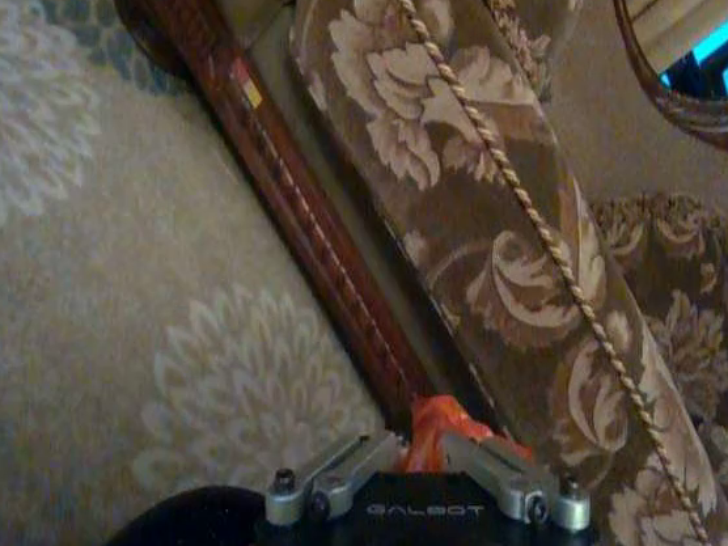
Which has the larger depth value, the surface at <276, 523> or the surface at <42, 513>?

The surface at <42, 513>.

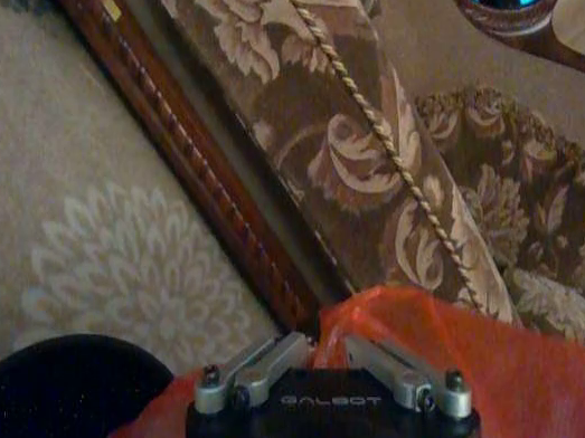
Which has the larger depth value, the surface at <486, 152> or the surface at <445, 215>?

The surface at <486, 152>.

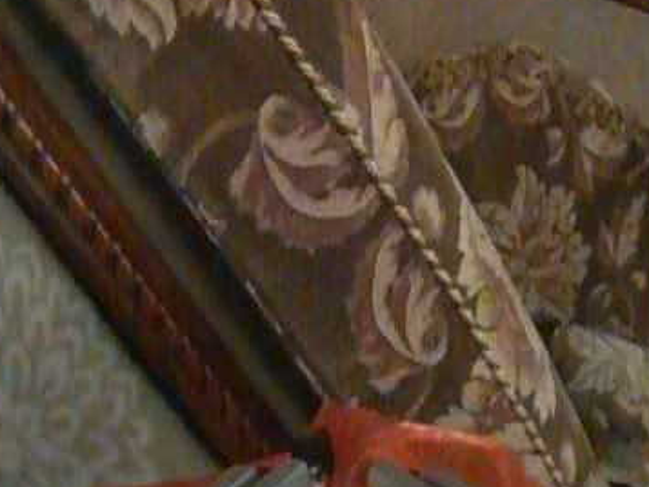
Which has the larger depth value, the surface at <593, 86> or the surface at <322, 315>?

The surface at <593, 86>.

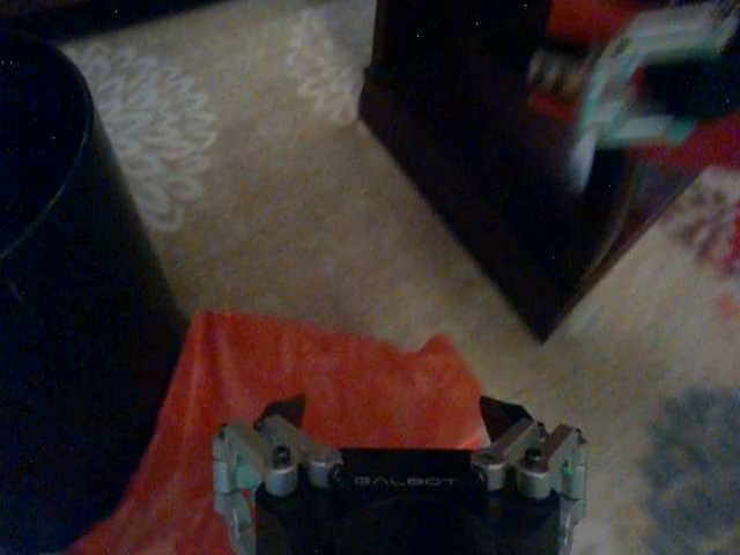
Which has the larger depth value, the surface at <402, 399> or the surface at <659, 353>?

The surface at <659, 353>.

